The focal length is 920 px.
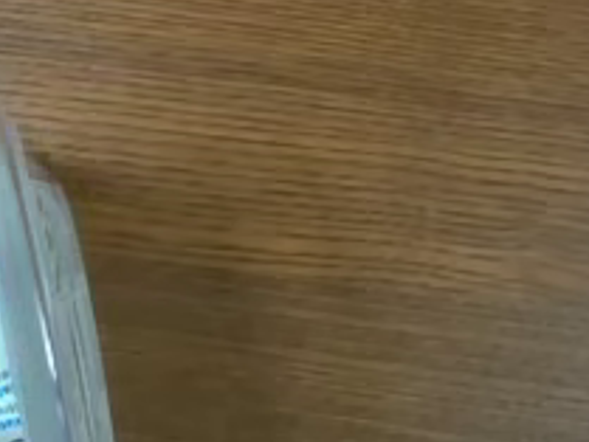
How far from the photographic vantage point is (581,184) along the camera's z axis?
0.848ft

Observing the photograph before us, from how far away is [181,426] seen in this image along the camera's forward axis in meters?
0.255

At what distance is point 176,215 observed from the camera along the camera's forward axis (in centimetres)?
25.4

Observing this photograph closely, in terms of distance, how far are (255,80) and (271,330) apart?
0.070 metres

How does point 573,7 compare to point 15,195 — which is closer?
point 15,195

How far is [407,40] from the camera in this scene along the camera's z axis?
25.5 cm

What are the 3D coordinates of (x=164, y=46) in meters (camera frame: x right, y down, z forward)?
(-0.036, -0.048, 0.253)

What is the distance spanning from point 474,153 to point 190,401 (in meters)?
0.105

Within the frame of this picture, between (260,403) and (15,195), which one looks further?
(260,403)

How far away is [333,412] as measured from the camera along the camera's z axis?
257 millimetres

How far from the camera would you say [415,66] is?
10.06 inches

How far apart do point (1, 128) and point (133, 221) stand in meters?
0.100

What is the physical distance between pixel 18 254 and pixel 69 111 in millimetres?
104

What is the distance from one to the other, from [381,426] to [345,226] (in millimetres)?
58

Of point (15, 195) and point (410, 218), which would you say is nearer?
point (15, 195)

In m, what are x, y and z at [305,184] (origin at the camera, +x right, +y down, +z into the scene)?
(0.003, -0.010, 0.255)

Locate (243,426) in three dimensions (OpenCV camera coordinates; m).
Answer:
(-0.014, 0.058, 0.256)

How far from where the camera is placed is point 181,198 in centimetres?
25.4

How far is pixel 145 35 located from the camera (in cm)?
25.2

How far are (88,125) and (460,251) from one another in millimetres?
109

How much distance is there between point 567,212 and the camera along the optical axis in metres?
0.258
